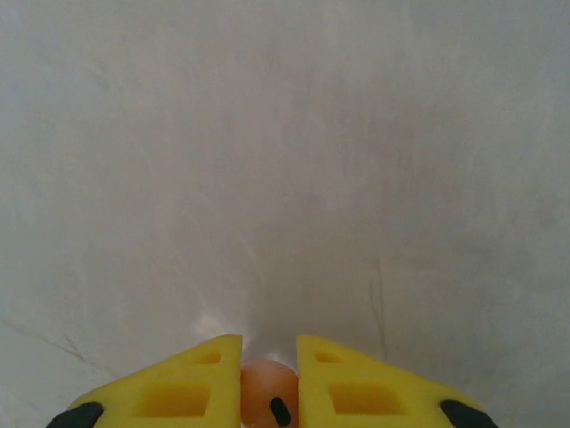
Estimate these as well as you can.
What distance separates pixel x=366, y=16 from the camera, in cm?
About 8.9cm.

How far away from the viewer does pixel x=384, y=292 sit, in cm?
Close to 9.9cm.

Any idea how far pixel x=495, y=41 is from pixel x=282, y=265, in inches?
I'd say 2.6in.

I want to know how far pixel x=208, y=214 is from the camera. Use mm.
Pixel x=208, y=214 sits about 105mm away.

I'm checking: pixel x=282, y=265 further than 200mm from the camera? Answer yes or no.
No

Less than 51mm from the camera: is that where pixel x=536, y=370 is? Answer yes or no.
No

